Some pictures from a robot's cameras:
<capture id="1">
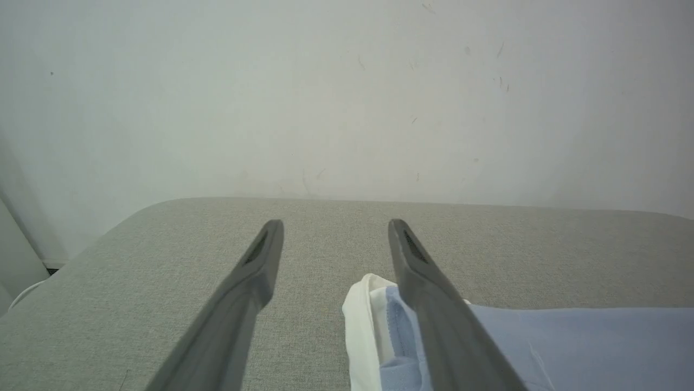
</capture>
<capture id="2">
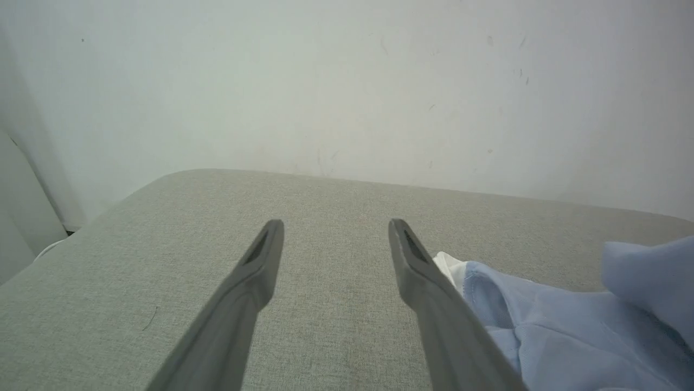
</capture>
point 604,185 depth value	62.5 cm
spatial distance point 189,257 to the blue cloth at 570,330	34.6 cm
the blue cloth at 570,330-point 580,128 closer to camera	the blue cloth at 570,330
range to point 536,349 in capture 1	21.5 cm
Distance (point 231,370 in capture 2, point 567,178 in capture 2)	80.1 cm
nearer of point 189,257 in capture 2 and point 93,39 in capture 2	point 189,257 in capture 2
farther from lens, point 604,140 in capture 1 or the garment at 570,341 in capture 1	point 604,140 in capture 1
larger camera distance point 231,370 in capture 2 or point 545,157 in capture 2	point 545,157 in capture 2
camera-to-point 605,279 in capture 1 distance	28.9 cm
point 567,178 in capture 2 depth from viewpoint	62.5 cm
